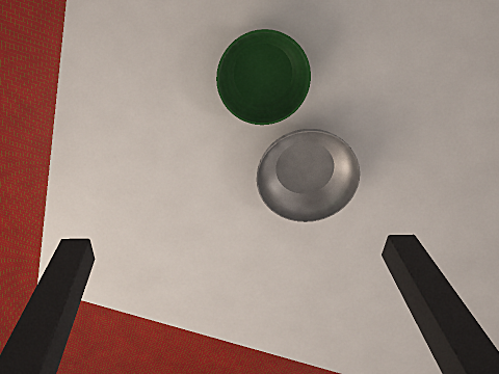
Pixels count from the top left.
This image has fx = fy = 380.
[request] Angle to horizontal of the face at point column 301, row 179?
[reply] Around 0 degrees.
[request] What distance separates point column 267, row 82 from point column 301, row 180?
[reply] Around 11 cm.
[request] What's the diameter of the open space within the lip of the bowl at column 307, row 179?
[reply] Around 10 cm.
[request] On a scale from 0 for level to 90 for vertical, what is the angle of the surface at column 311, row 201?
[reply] Around 33 degrees.
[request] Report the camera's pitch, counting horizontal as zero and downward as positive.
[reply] Around 62 degrees.
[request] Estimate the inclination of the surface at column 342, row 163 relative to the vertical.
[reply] Around 56 degrees.
